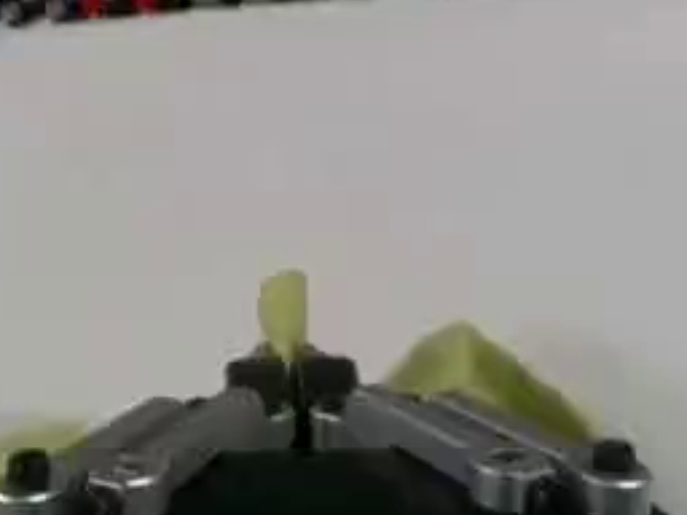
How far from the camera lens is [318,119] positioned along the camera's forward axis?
0.471 metres

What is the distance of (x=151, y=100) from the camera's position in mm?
508

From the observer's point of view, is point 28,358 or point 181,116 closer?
point 28,358

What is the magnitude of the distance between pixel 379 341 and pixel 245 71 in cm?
24.5

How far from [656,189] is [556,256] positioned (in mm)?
65

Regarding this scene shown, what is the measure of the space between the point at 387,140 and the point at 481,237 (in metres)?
0.091

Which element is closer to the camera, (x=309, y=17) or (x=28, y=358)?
(x=28, y=358)

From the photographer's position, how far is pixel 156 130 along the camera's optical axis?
479 millimetres

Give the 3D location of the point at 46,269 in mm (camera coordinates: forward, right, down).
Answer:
(392, -134, 5)

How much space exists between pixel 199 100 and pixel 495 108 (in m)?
0.166

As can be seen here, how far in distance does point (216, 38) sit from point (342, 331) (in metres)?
0.289

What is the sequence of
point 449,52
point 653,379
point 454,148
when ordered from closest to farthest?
point 653,379 → point 454,148 → point 449,52

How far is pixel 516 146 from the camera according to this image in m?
0.431

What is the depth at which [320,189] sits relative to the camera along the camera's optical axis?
0.421 meters

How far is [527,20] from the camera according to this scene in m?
0.537

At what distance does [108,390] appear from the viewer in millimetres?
330

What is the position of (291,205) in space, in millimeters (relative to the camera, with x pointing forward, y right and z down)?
(411, -25, -25)

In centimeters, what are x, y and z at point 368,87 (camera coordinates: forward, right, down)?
(49.2, 1.3, -9.5)

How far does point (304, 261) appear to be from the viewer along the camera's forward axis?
0.380 metres

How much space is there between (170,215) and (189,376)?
0.107 meters

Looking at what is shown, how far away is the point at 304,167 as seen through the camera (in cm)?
43.5

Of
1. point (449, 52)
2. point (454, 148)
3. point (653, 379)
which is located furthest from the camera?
point (449, 52)
